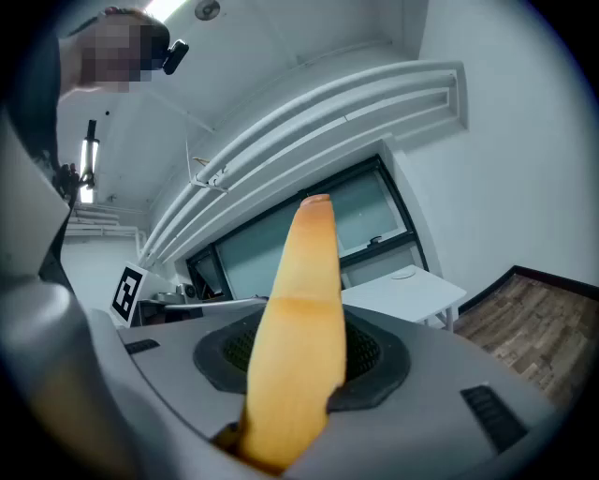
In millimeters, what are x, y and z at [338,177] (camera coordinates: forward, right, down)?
(1371, 387, -620)

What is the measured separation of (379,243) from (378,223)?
0.660 feet

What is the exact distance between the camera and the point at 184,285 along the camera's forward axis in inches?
6.01

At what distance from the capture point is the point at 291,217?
5.375 feet

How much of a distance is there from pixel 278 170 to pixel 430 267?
1.729 m

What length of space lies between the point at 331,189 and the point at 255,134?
93.3 centimetres

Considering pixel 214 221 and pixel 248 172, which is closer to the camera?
pixel 248 172

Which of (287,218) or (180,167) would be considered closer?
(287,218)

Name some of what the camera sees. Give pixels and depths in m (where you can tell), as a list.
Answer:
- plate (410,273): 0.769 m
- slice (302,308)

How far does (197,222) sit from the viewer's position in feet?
5.476

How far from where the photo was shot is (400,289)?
66.5cm

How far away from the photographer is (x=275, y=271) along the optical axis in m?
1.742

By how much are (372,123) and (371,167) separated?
0.426 metres

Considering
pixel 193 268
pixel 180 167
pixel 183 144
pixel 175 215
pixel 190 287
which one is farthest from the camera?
pixel 193 268

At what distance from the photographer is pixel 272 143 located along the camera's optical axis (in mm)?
962

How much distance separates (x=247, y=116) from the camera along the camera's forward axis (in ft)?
4.454

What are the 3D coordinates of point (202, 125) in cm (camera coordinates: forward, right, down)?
(132.9, -128.1, -146.8)

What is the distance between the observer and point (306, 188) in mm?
1498
